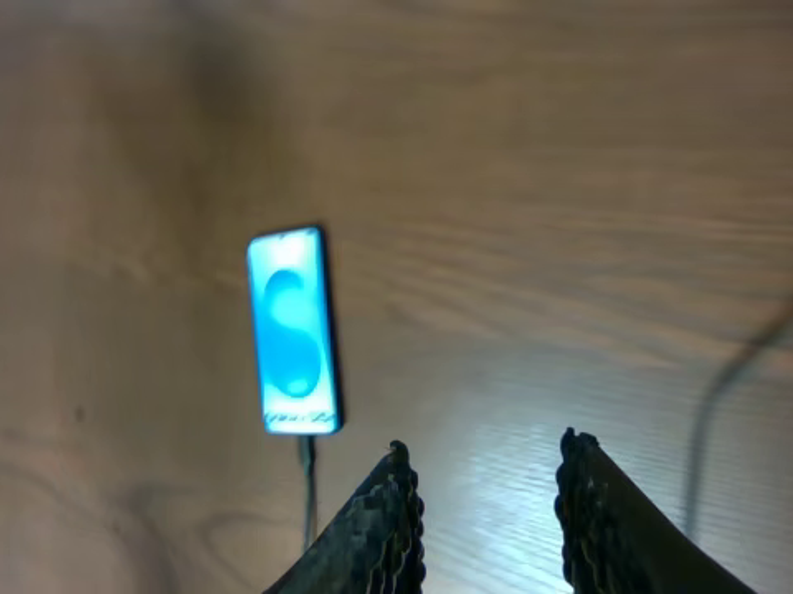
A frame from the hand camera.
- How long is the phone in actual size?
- roughly 15.6 cm
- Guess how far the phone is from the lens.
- roughly 41.4 cm
